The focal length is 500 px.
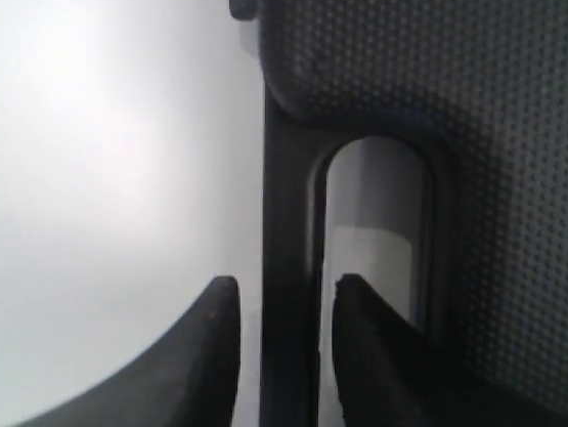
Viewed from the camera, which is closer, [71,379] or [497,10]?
[497,10]

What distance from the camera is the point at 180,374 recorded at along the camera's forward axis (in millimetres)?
75

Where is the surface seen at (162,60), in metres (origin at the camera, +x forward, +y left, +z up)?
(0.163, 0.040, 0.050)

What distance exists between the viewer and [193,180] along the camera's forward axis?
168 mm

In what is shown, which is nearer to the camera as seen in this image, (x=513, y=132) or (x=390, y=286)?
(x=513, y=132)

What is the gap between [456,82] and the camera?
0.086m

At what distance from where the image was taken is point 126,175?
17.1 cm

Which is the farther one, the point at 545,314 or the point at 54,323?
the point at 54,323

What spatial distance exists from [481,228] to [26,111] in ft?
0.505

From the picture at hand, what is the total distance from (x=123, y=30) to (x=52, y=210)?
0.067 metres

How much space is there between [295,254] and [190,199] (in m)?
0.071

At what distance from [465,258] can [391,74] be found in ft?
0.116

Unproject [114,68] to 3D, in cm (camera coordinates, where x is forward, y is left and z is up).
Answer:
(16.6, 5.6, 4.8)

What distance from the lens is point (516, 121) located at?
0.280 feet

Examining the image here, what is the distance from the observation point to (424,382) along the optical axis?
0.073 m

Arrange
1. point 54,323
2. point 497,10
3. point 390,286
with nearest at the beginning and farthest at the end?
1. point 497,10
2. point 390,286
3. point 54,323

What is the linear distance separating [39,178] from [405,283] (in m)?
0.129

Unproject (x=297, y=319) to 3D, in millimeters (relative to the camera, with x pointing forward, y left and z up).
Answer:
(111, -3, -23)

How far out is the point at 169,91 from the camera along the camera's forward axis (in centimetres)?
16.4

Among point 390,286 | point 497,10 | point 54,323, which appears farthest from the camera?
point 54,323

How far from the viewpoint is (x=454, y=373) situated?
0.077 meters

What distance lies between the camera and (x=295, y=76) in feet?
0.296
